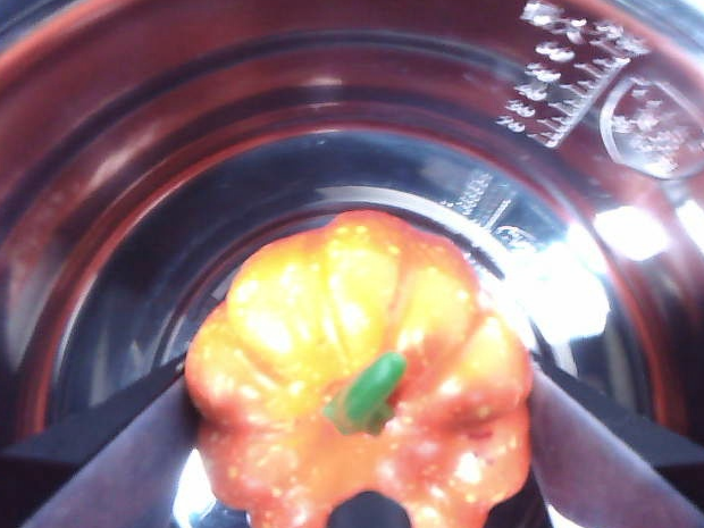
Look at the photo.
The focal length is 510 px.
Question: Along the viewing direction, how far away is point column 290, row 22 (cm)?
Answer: 12.7 centimetres

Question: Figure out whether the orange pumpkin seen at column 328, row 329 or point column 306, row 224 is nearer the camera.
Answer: the orange pumpkin seen at column 328, row 329

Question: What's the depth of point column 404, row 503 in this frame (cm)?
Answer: 9.8 centimetres

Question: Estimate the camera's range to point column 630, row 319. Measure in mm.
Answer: 154 millimetres

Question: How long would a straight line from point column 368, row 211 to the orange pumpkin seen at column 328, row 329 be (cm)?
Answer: 3.4 centimetres

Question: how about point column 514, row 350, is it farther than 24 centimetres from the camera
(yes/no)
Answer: no

